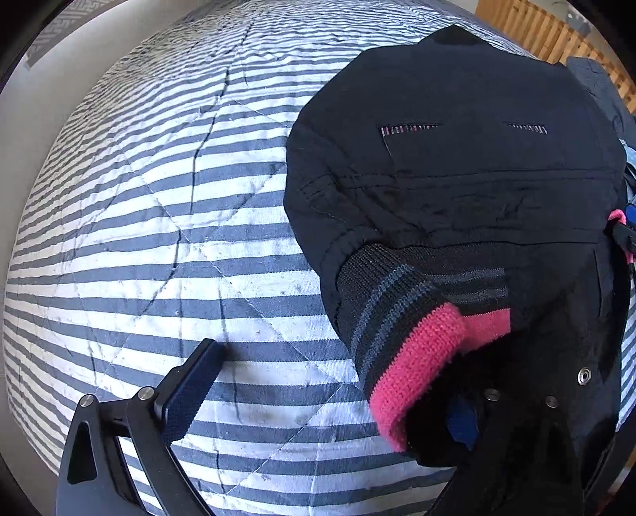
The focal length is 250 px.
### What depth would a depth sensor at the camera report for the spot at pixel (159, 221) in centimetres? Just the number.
14.0

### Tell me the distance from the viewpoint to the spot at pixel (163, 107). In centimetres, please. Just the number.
18.1

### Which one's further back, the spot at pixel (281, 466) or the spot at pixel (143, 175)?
spot at pixel (143, 175)

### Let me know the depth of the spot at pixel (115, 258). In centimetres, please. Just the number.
13.3

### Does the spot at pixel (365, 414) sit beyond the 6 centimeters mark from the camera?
yes

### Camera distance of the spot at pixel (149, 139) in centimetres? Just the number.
16.7

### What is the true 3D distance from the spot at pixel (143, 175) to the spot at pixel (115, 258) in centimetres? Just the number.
7.3

